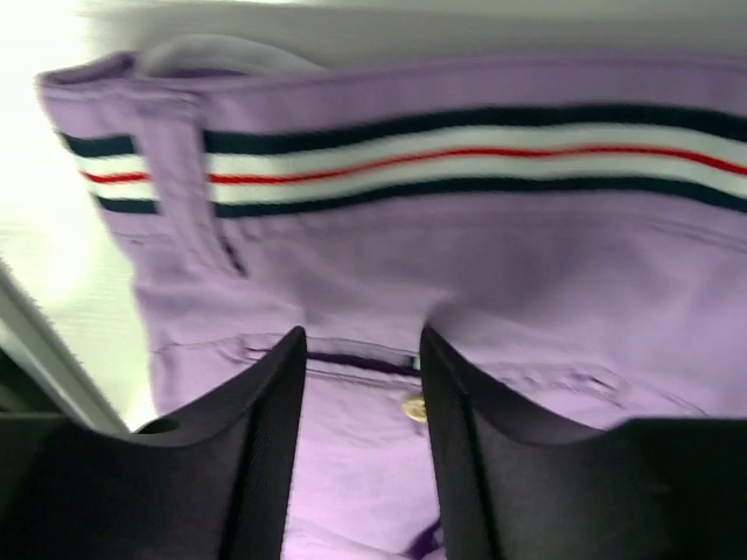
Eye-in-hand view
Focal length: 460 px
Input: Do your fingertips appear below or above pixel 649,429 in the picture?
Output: Above
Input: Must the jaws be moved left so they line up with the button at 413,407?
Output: No
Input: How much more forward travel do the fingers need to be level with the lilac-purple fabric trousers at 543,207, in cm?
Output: 0.6 centimetres
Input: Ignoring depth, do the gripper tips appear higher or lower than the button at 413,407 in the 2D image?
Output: Higher
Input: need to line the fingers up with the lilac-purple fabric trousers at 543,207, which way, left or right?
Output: Right
